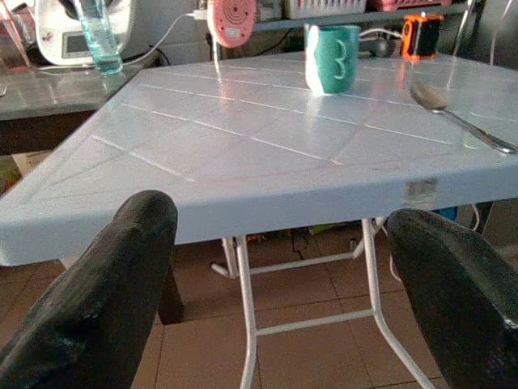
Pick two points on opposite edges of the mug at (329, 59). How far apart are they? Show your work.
Physical size ~ 7.5 cm
Opposite edges: (306, 59), (356, 59)
Size in the image = 356 - 306 = 50 px
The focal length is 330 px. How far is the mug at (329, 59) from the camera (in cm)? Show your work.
Distance = focal length * physical size / size in the image = 330 * 7.5 / 50 = 49.5 cm
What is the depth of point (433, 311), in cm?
7.7
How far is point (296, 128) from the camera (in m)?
0.405
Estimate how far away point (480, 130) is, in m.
0.362
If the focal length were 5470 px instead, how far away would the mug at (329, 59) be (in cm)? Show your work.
Distance = focal length * physical size / size in the image = 5470 * 7.5 / 50 = 820.5 cm
